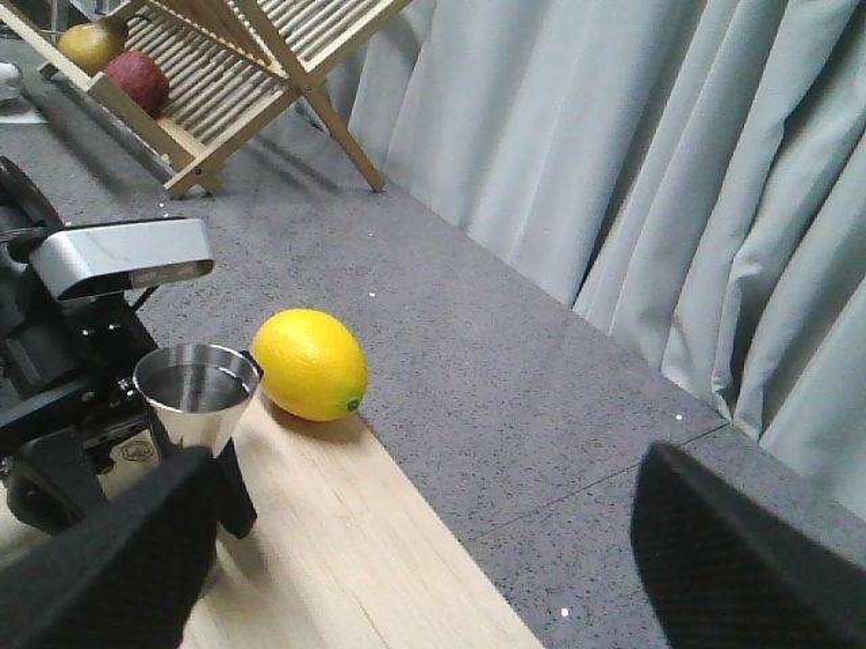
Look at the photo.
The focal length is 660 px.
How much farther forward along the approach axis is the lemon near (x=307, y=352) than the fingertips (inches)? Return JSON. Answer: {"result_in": 10.6}
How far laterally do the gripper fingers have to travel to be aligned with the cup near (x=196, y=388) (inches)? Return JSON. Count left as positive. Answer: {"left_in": 3.8}
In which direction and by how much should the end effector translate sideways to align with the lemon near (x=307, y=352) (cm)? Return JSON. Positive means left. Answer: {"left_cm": 7.5}
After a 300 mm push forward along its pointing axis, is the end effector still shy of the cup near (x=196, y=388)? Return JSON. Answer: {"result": false}
